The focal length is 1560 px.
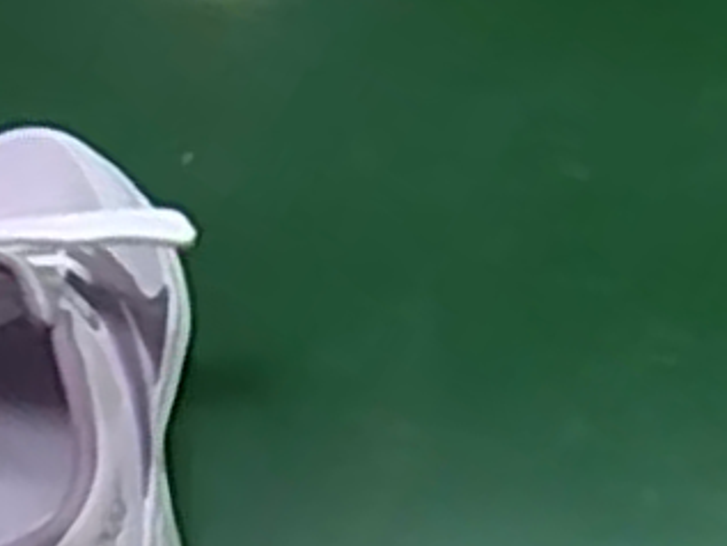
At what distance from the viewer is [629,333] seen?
1.794 ft

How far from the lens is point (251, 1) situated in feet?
2.137

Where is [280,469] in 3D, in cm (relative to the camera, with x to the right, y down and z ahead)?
(-2.8, 6.7, 54.3)

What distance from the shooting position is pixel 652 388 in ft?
1.760

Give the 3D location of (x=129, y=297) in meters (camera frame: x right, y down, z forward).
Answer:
(-0.080, 0.008, 0.541)

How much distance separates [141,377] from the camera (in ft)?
1.725

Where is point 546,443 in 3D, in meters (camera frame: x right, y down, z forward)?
(0.063, 0.058, 0.532)

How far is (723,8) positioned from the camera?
616mm

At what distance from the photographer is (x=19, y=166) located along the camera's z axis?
579 mm

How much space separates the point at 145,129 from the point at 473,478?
207 mm

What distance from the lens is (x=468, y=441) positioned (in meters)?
0.536

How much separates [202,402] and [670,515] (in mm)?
169

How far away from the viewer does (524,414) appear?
0.540m

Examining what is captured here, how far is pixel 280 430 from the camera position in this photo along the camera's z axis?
1.808 feet
